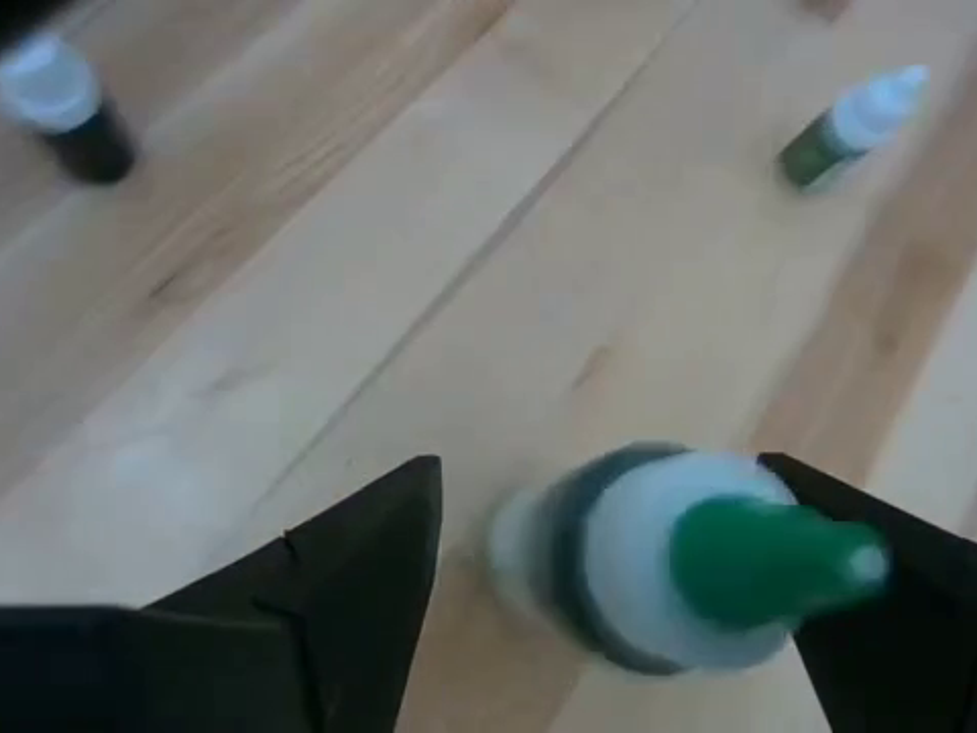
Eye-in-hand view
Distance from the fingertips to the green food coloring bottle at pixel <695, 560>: 3.3 centimetres.
